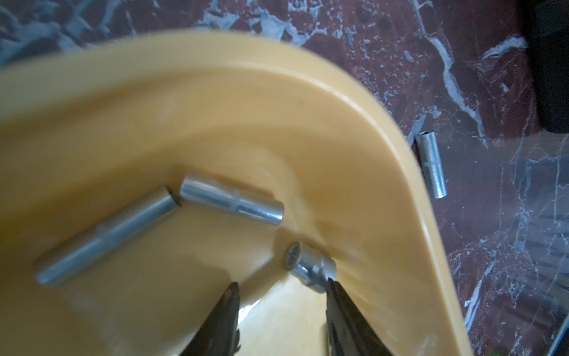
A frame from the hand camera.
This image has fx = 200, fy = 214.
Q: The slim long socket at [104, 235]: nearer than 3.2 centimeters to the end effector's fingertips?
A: No
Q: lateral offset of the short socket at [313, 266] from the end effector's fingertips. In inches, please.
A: Right by 0.6 inches
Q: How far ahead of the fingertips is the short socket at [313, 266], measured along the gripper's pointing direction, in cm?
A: 0.7 centimeters
